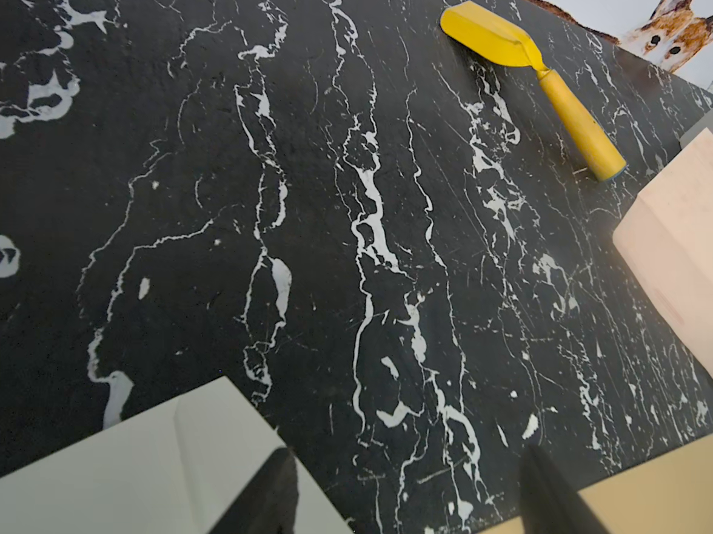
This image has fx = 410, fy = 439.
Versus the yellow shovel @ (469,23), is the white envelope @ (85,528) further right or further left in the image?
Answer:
left
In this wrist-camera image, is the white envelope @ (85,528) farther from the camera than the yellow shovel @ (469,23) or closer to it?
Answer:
closer
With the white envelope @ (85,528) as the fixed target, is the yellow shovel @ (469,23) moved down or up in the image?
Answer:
down
